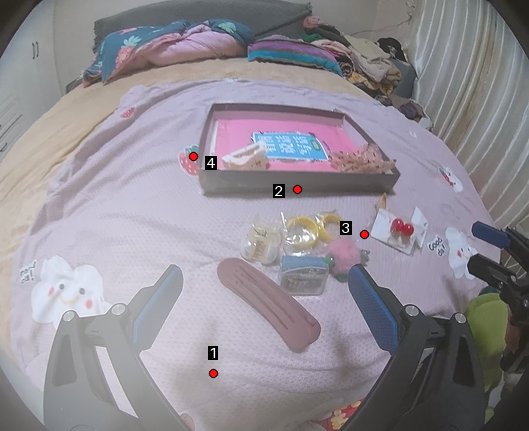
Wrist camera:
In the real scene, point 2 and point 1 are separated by 23.0 centimeters, point to point.
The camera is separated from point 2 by 26.3 centimeters.
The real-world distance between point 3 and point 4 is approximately 26.7 centimeters.
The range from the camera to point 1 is 12.6 centimeters.
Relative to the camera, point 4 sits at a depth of 29.2 centimeters.
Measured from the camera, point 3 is 23.4 centimeters away.
